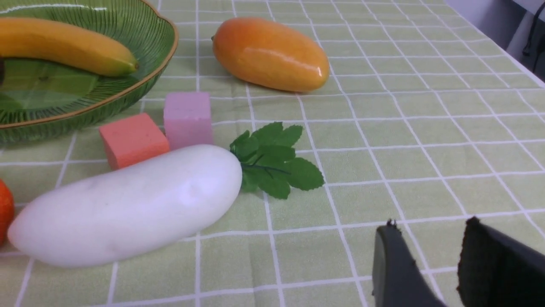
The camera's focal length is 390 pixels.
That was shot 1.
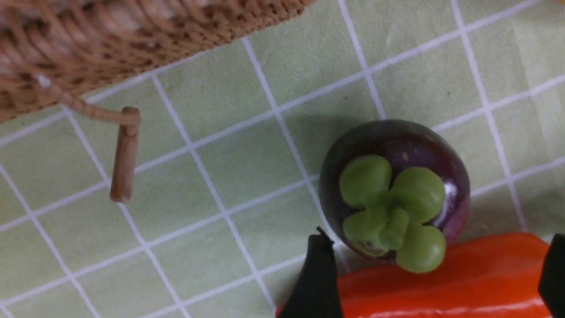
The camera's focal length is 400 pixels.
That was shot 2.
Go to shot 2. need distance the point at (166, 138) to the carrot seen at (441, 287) 151 millimetres.
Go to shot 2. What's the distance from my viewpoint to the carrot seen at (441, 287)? 188 millimetres.
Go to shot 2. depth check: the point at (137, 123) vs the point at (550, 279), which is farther The point at (137, 123).
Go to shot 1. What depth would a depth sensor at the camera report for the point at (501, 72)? 449 millimetres.
